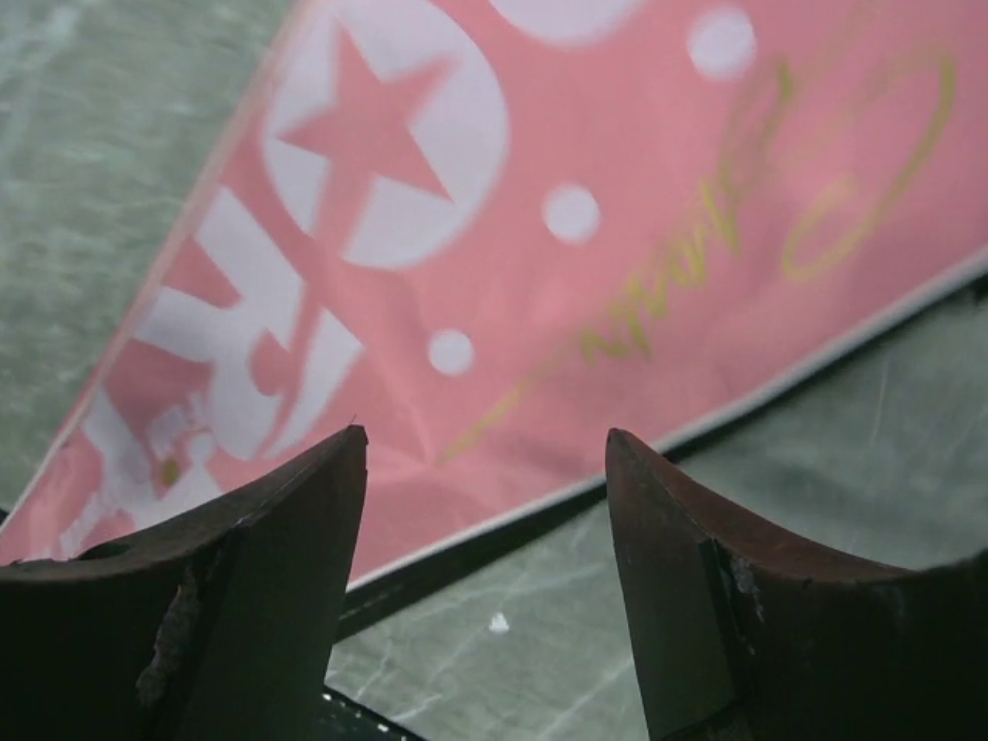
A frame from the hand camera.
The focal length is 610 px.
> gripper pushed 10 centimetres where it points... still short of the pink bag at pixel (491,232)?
Nope.
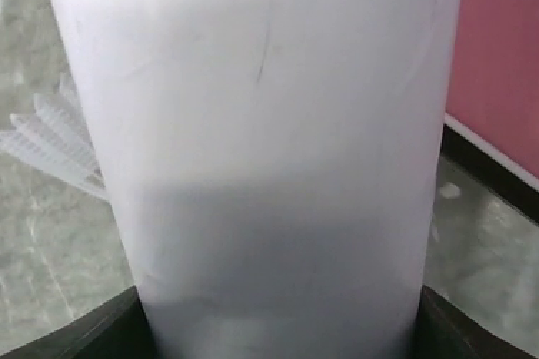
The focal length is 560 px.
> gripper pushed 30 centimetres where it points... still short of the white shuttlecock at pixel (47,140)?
Nope.
